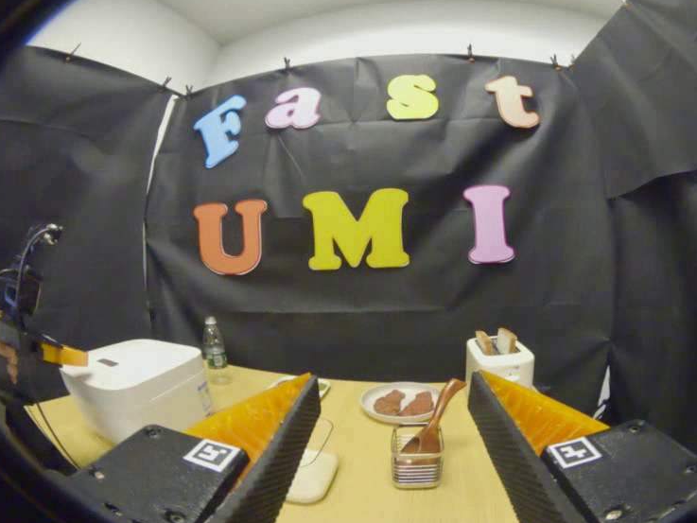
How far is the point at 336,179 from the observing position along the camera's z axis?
104.6cm

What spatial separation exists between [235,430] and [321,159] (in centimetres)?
108.7

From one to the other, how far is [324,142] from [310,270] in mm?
536

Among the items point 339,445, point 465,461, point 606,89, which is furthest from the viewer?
point 606,89

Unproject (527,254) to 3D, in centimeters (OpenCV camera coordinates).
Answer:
(59.9, -2.5, 90.2)

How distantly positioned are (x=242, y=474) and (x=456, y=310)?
38.96 inches

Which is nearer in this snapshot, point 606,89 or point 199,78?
point 606,89

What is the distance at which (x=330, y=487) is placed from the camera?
0.36m

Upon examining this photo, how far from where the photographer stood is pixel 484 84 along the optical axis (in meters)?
0.94

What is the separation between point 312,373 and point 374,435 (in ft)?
1.82

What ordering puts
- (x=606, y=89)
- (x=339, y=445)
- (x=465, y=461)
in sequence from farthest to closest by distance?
(x=606, y=89) → (x=339, y=445) → (x=465, y=461)

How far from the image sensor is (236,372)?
91.5 centimetres

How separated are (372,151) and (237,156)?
54.6 cm

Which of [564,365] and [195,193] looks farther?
[195,193]

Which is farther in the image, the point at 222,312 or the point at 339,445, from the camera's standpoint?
the point at 222,312

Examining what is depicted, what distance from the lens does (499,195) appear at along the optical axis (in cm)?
92.1

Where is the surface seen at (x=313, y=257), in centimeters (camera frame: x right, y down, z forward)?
(-12.3, -1.5, 105.7)

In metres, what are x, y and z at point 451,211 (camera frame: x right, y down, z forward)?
(0.345, -0.193, 0.975)

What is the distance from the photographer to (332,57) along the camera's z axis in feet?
3.95

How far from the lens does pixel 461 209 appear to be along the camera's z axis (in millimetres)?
967

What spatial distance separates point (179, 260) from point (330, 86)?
101.4 centimetres

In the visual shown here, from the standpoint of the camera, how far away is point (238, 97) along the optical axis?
45.15 inches

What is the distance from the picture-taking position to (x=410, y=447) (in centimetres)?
38.4
